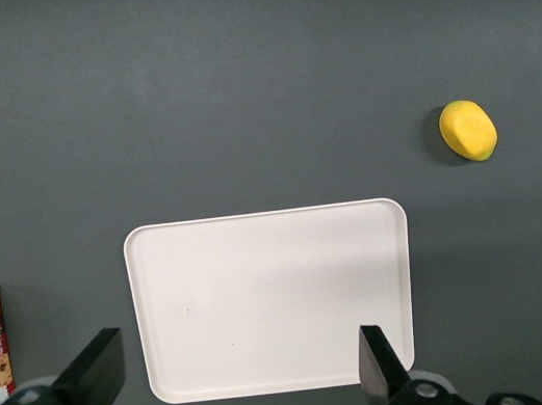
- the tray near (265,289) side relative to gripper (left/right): Right.
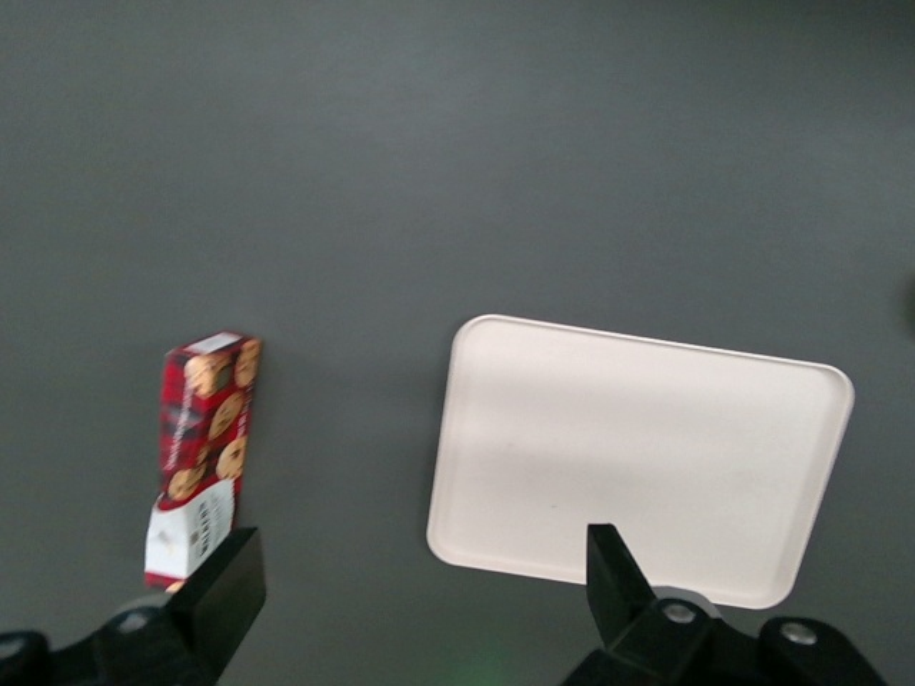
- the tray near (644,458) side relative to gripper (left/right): Right.
